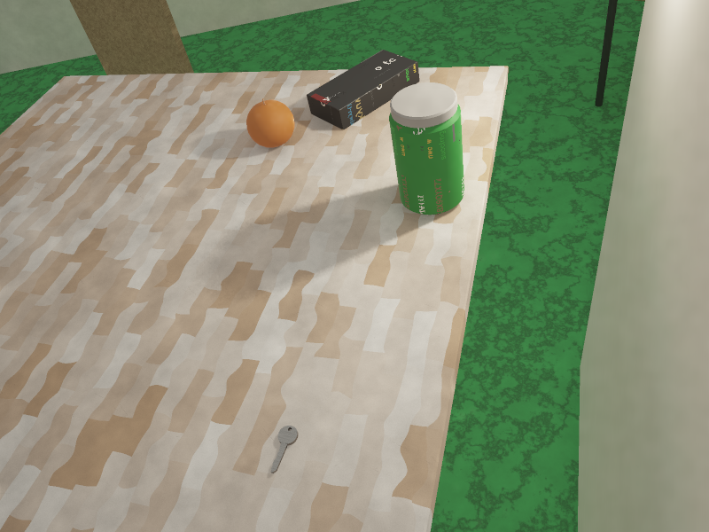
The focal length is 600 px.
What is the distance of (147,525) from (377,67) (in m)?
0.77

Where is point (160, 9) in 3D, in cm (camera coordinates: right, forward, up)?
(-74.4, 230.5, 98.6)

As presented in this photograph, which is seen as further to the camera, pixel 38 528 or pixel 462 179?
pixel 462 179

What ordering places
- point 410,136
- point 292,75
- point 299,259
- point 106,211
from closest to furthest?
point 410,136 → point 299,259 → point 106,211 → point 292,75

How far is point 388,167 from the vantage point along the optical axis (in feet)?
2.88

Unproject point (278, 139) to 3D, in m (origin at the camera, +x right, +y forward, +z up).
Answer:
(-0.118, 0.931, 0.196)

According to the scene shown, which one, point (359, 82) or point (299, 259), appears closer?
point (299, 259)

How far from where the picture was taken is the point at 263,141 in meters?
0.93

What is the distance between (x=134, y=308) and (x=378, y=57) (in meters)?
0.59

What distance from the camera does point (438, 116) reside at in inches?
26.97

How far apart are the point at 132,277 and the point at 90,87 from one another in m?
0.62

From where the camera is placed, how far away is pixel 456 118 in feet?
2.31

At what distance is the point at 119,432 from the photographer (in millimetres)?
635

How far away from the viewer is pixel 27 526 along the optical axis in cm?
57.8

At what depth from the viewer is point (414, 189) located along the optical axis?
0.76 m

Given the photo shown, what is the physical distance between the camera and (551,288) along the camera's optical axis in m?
1.78

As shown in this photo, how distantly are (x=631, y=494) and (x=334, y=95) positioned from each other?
2.310 feet
